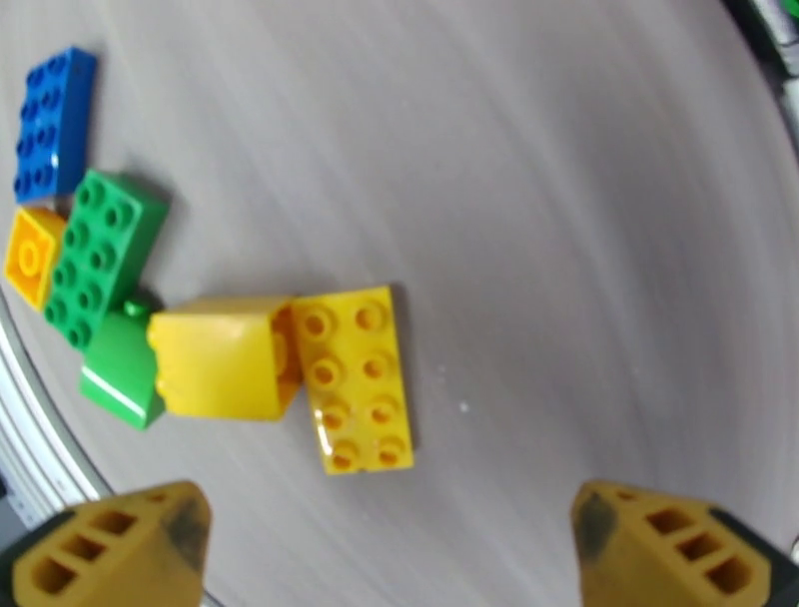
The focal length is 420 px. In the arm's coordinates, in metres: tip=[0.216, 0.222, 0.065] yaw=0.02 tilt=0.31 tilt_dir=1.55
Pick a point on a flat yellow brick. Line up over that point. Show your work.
Flat yellow brick: at (355, 378)
Where the gripper would land: (400, 429)
Error right in the picture ≈ -0.014 m
Error up in the picture ≈ 0.019 m
Picture right, in the arm's axes = (cos(yaw), sin(yaw)) = (cos(0.02), sin(0.02)) = (1.000, 0.020)
Picture up, in the arm's axes = (-sin(yaw), cos(yaw)) = (-0.020, 1.000)
Move = error right * picture right + error up * picture up = -0.014 * (1.000, 0.020) + 0.019 * (-0.020, 1.000) = (-0.014, 0.019) m
New position = tip + move = (0.216, 0.222) + (-0.014, 0.019) = (0.202, 0.241) m
Length of the move = sqrt((-0.014)^2 + 0.019^2) = 0.024 m
Lined up before moving (within 0.02 m)? 0.024 >= 0.02, so no
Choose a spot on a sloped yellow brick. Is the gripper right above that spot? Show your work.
Sloped yellow brick: at (221, 353)
Where the gripper would land: (400, 429)
Error right in the picture ≈ -0.049 m
Error up in the picture ≈ 0.033 m
Picture right, in the arm's axes = (cos(yaw), sin(yaw)) = (cos(0.02), sin(0.02)) = (1.000, 0.020)
Picture up, in the arm's axes = (-sin(yaw), cos(yaw)) = (-0.020, 1.000)
Move = error right * picture right + error up * picture up = -0.049 * (1.000, 0.020) + 0.033 * (-0.020, 1.000) = (-0.050, 0.032) m
New position = tip + move = (0.216, 0.222) + (-0.050, 0.032) = (0.166, 0.254) m
Length of the move = sqrt((-0.050)^2 + 0.032^2) = 0.059 m
Lined up (within 0.02 m)? 0.059 >= 0.02, so no
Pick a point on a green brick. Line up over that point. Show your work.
Green brick: at (120, 375)
Where the gripper would land: (400, 429)
Error right in the picture ≈ -0.092 m
Error up in the picture ≈ 0.023 m
Picture right, in the arm's axes = (cos(yaw), sin(yaw)) = (cos(0.02), sin(0.02)) = (1.000, 0.020)
Picture up, in the arm's axes = (-sin(yaw), cos(yaw)) = (-0.020, 1.000)
Move = error right * picture right + error up * picture up = -0.092 * (1.000, 0.020) + 0.023 * (-0.020, 1.000) = (-0.092, 0.021) m
New position = tip + move = (0.216, 0.222) + (-0.092, 0.021) = (0.124, 0.243) m
Length of the move = sqrt((-0.092)^2 + 0.021^2) = 0.094 m
Lined up before moving (within 0.02 m)? 0.094 >= 0.02, so no
